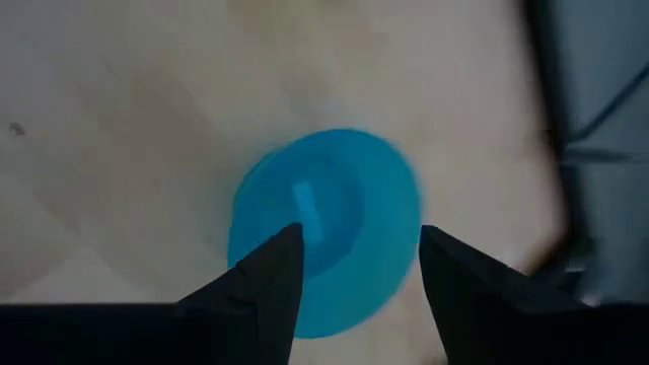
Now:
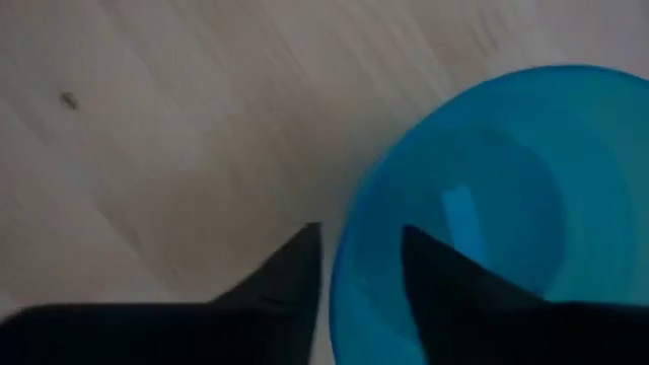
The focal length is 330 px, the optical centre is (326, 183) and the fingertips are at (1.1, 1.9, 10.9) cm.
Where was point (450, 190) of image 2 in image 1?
[299, 184]
